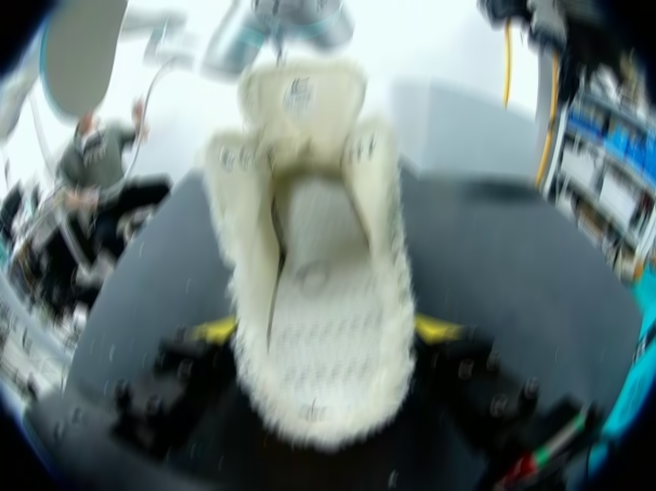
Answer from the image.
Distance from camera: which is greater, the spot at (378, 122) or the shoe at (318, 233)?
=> The shoe at (318, 233) is the farther one.
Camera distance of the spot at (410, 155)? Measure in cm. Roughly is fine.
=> About 32 centimeters from the camera.
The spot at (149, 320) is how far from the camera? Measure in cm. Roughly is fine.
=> The spot at (149, 320) sits about 12 centimeters away.
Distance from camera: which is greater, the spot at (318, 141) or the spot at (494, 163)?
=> the spot at (494, 163)
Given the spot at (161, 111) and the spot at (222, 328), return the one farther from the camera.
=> The spot at (161, 111) is more distant.
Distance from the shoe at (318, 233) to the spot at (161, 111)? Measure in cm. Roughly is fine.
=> I get 171 centimeters.
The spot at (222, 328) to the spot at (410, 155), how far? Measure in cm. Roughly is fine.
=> Roughly 34 centimeters.
